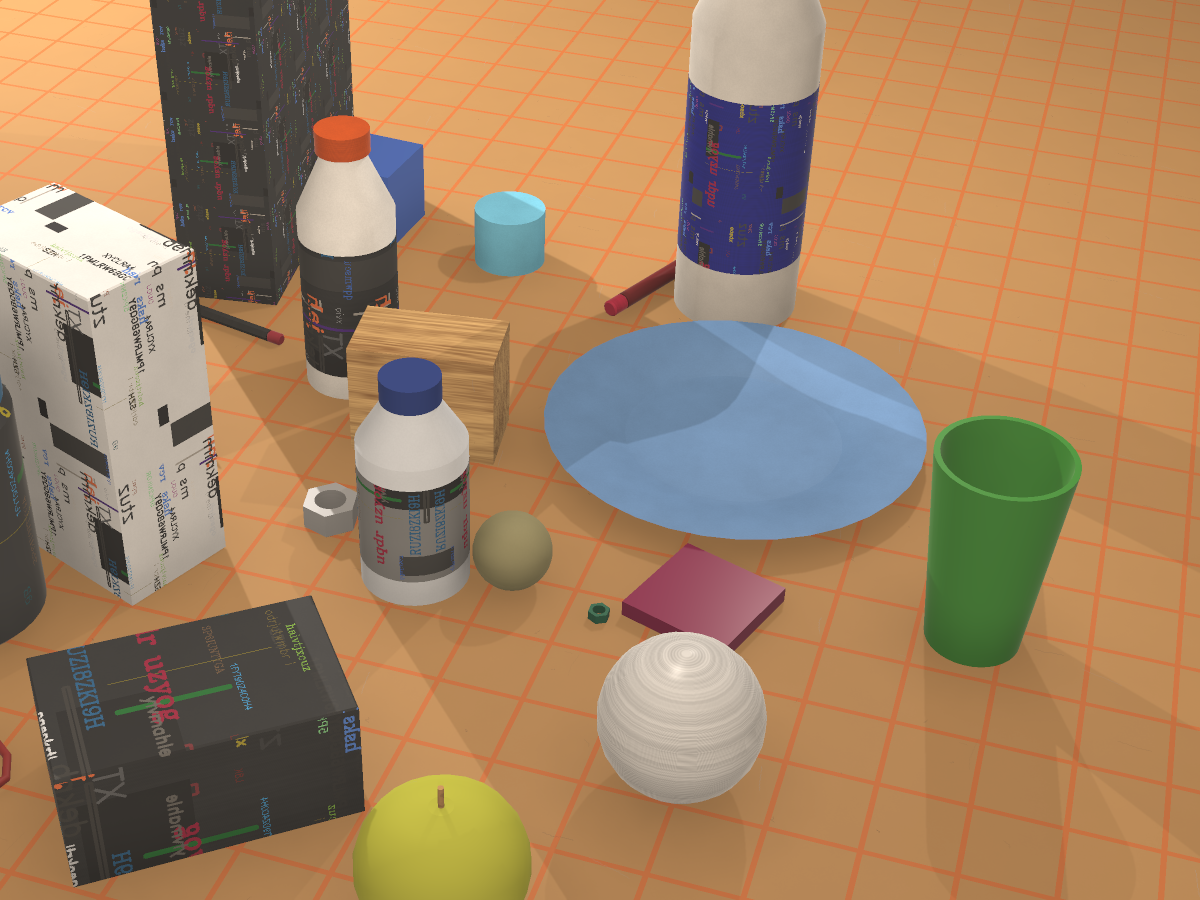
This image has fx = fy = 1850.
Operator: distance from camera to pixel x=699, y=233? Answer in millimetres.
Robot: 1100
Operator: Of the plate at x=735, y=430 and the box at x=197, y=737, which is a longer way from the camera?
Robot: plate
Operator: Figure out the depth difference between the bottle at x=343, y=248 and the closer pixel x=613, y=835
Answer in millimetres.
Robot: 204
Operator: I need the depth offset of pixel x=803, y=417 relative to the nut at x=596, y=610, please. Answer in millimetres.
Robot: 139
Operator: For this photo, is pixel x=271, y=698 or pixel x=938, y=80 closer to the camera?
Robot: pixel x=271, y=698
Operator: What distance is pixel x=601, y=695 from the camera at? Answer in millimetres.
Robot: 793
